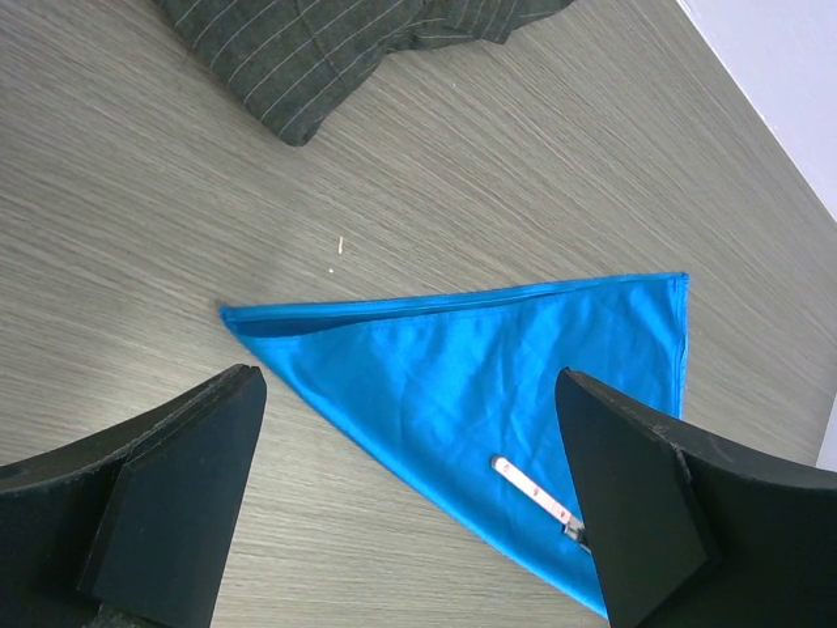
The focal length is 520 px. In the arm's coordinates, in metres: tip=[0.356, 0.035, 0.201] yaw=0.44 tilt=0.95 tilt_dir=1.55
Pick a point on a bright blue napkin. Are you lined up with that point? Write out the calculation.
Bright blue napkin: pixel (437, 382)
Where the gripper would land if lowered vertically: (249, 331)
Error right in the picture: about 0.139 m
Error up in the picture: about -0.045 m
Picture right, in the arm's axes = (cos(yaw), sin(yaw)) = (cos(0.44), sin(0.44)) = (0.905, 0.426)
Picture up, in the arm's axes = (-sin(yaw), cos(yaw)) = (-0.426, 0.905)
Move = error right * picture right + error up * picture up = 0.139 * (0.905, 0.426) + (-0.045) * (-0.426, 0.905) = (0.145, 0.018) m
New position = tip + move = (0.356, 0.035) + (0.145, 0.018) = (0.501, 0.053) m
Distance to move = sqrt(0.145^2 + 0.018^2) = 0.146 m
Lined up (within 0.02 m)? 0.146 >= 0.02, so no
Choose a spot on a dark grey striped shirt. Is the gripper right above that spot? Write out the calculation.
Dark grey striped shirt: pixel (292, 58)
Where the gripper would land if lowered vertically: (249, 331)
Error right in the picture: about 0.014 m
Error up in the picture: about 0.146 m
Picture right, in the arm's axes = (cos(yaw), sin(yaw)) = (cos(0.44), sin(0.44)) = (0.905, 0.426)
Picture up, in the arm's axes = (-sin(yaw), cos(yaw)) = (-0.426, 0.905)
Move = error right * picture right + error up * picture up = 0.014 * (0.905, 0.426) + 0.146 * (-0.426, 0.905) = (-0.050, 0.138) m
New position = tip + move = (0.356, 0.035) + (-0.050, 0.138) = (0.306, 0.173) m
Distance to move = sqrt((-0.050)^2 + 0.138^2) = 0.147 m
Lined up (within 0.02 m)? 0.147 >= 0.02, so no
